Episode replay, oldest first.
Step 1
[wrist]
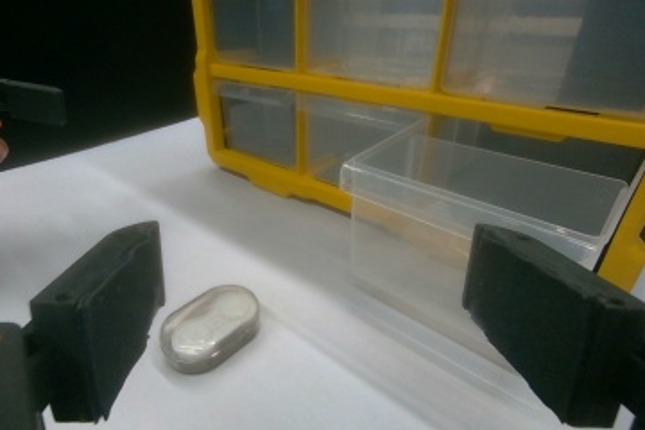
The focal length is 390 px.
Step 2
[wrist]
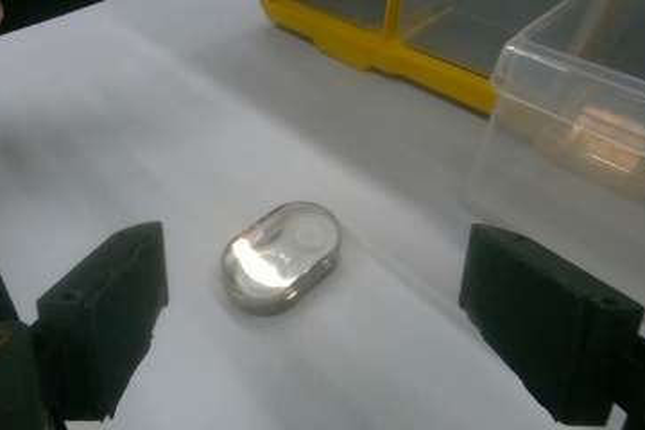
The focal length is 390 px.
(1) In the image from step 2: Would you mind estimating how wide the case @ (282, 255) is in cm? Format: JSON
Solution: {"estimate_cm": 4.2}
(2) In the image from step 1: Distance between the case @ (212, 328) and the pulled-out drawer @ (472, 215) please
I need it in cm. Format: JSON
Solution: {"estimate_cm": 14.9}
